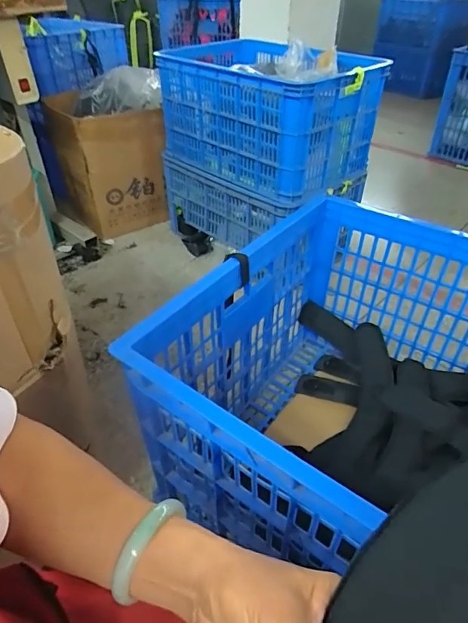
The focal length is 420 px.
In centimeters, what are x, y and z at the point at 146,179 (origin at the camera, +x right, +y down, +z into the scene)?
(-31.5, -47.1, 150.9)

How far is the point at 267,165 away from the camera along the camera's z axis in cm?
112.8

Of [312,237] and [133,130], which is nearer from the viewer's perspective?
[312,237]

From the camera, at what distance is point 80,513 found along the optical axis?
306 millimetres

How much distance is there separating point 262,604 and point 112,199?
1.444m

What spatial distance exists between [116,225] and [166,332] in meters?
1.045

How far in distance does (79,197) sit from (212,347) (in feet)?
3.368

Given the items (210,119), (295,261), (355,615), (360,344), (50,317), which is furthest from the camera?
(210,119)

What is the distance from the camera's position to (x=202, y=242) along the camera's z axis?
1450 mm

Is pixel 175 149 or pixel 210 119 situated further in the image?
pixel 175 149

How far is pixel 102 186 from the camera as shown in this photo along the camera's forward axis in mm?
1467

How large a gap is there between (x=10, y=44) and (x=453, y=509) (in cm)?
132.8

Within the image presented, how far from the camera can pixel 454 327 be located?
2.889 ft

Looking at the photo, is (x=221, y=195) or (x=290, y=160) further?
(x=221, y=195)

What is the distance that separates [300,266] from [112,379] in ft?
1.806

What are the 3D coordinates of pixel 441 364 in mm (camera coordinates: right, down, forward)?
(465, 119, 946)

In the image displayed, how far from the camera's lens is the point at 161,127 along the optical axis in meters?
1.454

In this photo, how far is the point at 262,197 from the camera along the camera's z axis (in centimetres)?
119.7

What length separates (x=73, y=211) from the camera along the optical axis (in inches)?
63.73

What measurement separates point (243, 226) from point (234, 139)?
10.01 inches

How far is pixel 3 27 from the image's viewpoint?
1025 millimetres

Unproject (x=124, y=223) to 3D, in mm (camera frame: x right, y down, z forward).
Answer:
(-406, -327, 1570)

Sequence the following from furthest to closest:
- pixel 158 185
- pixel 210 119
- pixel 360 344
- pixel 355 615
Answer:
1. pixel 158 185
2. pixel 210 119
3. pixel 360 344
4. pixel 355 615
